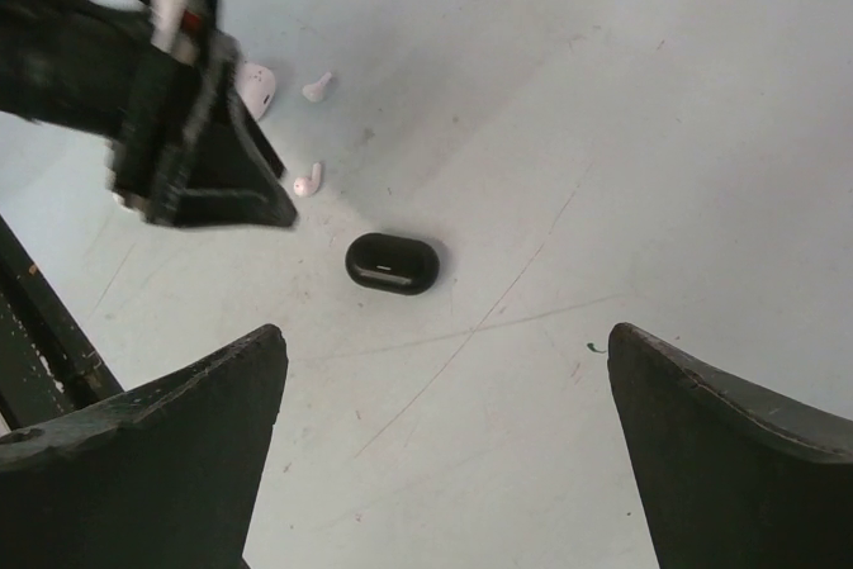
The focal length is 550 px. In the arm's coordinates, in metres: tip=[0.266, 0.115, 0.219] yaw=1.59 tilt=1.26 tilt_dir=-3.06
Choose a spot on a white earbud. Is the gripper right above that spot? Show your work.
White earbud: at (306, 185)
Spot straight below the gripper: (508, 418)
Error right in the image ≈ -0.146 m
Error up in the image ≈ 0.176 m
Image right, in the arm's axes = (cos(yaw), sin(yaw)) = (cos(1.59), sin(1.59)) = (-0.019, 1.000)
Image up, in the arm's axes = (-sin(yaw), cos(yaw)) = (-1.000, -0.019)
Move = error right × image right + error up × image up = -0.146 × (-0.019, 1.000) + 0.176 × (-1.000, -0.019) = (-0.173, -0.149) m
New position = tip + move = (0.266, 0.115) + (-0.173, -0.149) = (0.093, -0.034) m
Distance to move = √((-0.173)² + (-0.149)²) = 0.228 m
Lined up (within 0.02 m)? 0.228 ≥ 0.02, so no
